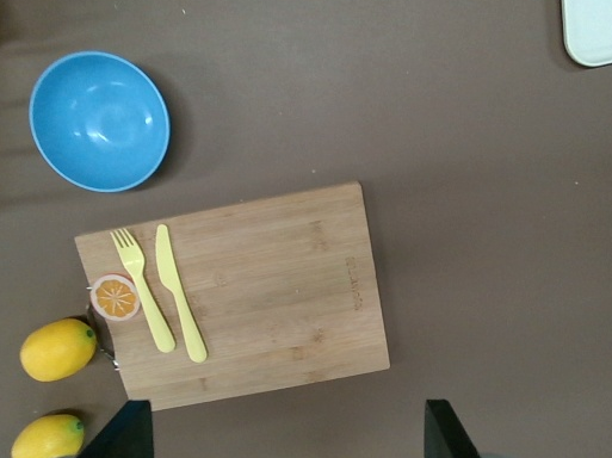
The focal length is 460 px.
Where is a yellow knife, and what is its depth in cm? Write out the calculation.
Location: (165, 257)
Endpoints: (156, 229), (198, 361)
Size in the image = sqrt((198 - 156)^2 + (361 - 229)^2) = 139 px
Actual size ≈ 16.9 cm
Depth = focal length * actual size / size in the image = 460 * 16.9 / 139 = 55.9 cm
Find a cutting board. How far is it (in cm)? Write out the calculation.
Location: (279, 272)
Endpoints: (110, 323), (375, 275)
Size in the image = sqrt((375 - 110)^2 + (323 - 275)^2) = 269 px
Actual size ≈ 32.3 cm
Depth = focal length * actual size / size in the image = 460 * 32.3 / 269 = 55.2 cm
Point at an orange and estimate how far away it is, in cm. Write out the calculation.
Location: (115, 298)
Endpoints: (91, 297), (137, 297)
Size in the image = 137 - 91 = 46 px
Actual size ≈ 5.5 cm
Depth = focal length * actual size / size in the image = 460 * 5.5 / 46 = 55.0 cm
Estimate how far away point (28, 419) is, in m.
0.595
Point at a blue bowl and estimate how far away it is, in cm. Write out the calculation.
Location: (98, 117)
Endpoints: (53, 167), (145, 75)
Size in the image = sqrt((145 - 53)^2 + (167 - 75)^2) = 130 px
Actual size ≈ 13.3 cm
Depth = focal length * actual size / size in the image = 460 * 13.3 / 130 = 47.1 cm
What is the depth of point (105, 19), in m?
0.480
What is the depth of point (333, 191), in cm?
52.2
